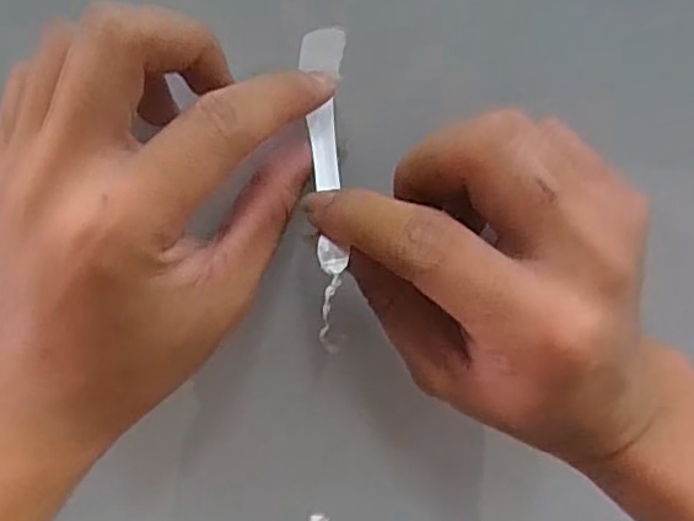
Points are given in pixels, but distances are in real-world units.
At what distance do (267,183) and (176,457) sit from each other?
14.6 centimetres

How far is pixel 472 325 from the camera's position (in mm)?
197

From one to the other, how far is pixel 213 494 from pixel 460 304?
0.594 feet

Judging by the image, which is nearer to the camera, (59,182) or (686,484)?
(59,182)

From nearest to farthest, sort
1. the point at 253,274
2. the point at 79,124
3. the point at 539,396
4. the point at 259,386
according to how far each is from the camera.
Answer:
the point at 79,124, the point at 539,396, the point at 253,274, the point at 259,386

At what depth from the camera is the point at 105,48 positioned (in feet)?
0.578

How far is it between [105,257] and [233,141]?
0.048 m

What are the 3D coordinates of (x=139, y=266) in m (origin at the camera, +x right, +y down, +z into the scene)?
(-0.057, 0.002, 0.188)

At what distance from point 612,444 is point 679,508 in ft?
0.091

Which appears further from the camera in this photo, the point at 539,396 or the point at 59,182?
the point at 539,396

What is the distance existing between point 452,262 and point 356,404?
136mm

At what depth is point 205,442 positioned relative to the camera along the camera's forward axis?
305mm

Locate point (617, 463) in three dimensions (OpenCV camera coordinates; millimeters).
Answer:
(92, 69, 240)

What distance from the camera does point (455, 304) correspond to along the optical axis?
0.195 metres

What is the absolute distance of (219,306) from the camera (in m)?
0.217

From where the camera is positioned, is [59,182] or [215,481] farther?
[215,481]

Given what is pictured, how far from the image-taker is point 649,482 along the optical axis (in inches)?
9.24

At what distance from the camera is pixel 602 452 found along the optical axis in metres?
0.240

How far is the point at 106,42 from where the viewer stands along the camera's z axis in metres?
0.176

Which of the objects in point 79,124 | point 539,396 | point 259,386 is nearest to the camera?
point 79,124

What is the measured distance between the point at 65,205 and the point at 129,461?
15.9 cm

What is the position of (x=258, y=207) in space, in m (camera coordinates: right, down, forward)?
(-0.029, -0.018, 0.225)

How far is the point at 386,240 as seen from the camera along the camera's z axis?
0.198m
